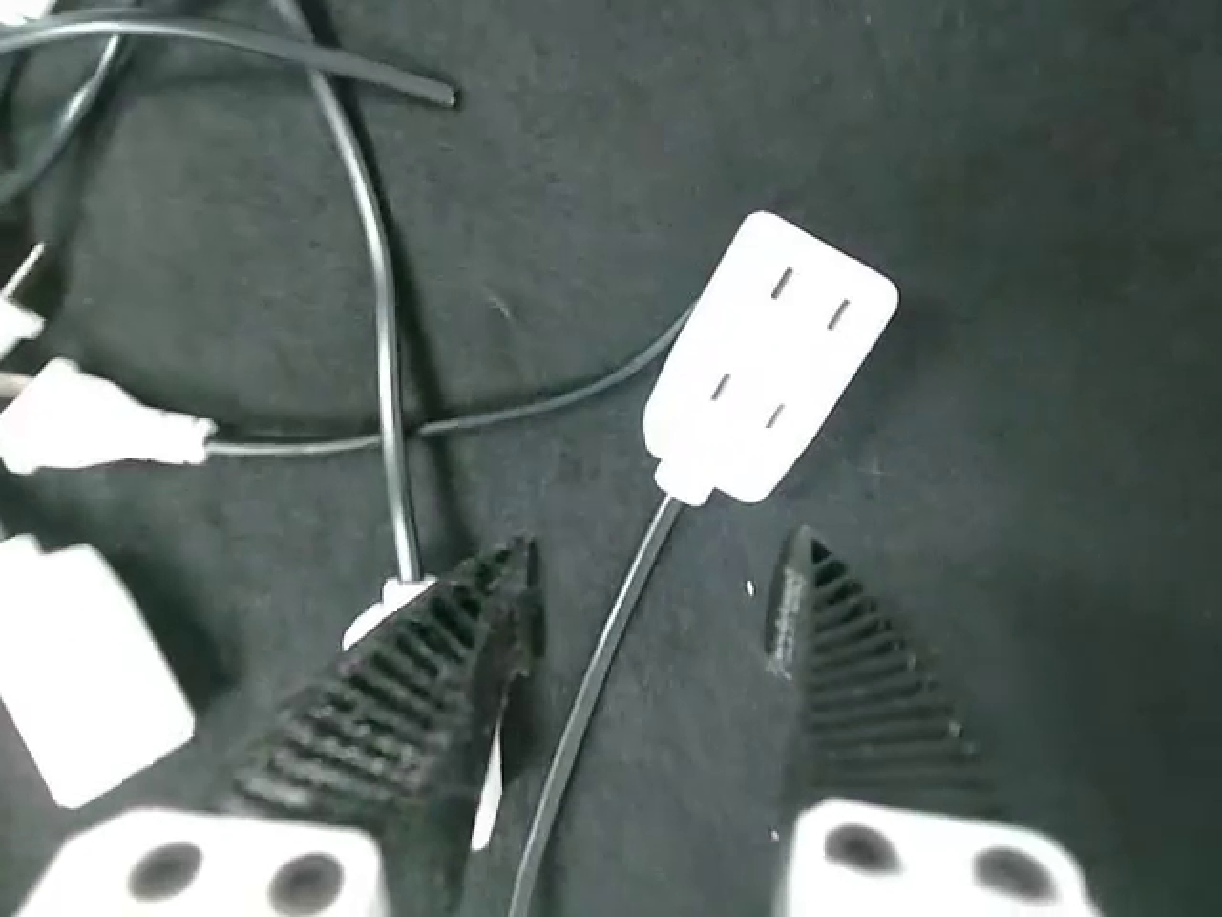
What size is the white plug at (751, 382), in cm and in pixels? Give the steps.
Physical size: about 5.5 cm
Endpoints: (684, 500), (830, 247)
Apparent size = sqrt((830 - 684)^2 + (500 - 247)^2) = 292 px
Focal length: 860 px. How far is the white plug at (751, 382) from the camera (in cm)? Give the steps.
Depth = focal length * physical size / apparent size = 860 * 5.5 / 292 = 16.2 cm
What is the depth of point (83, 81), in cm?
18.4
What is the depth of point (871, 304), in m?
0.15
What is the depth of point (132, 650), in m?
0.19
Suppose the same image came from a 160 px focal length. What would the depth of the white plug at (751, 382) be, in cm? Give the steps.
Depth = focal length * physical size / apparent size = 160 * 5.5 / 292 = 3.0 cm
